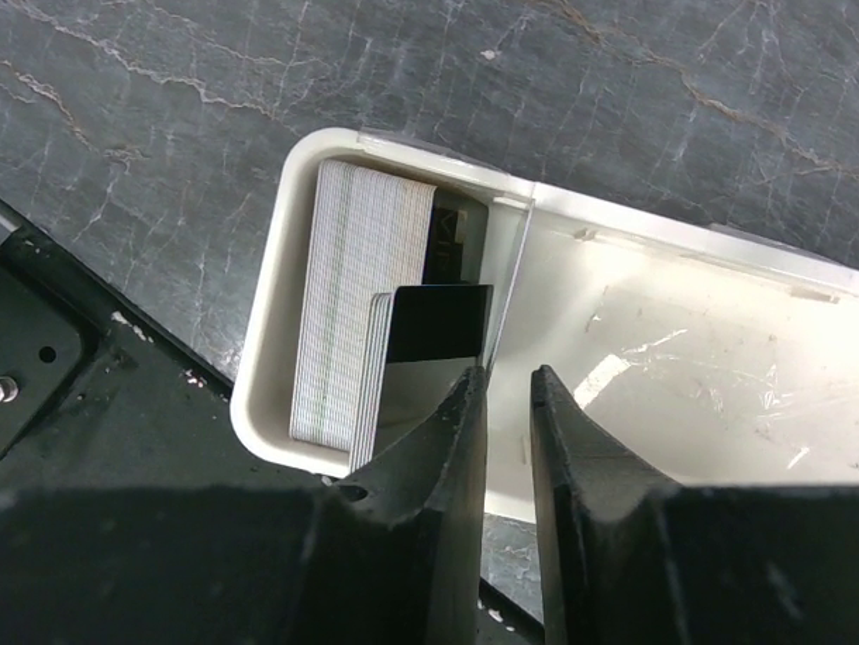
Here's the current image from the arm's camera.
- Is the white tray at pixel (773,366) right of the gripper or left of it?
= right
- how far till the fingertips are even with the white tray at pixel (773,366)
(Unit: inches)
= 2.0
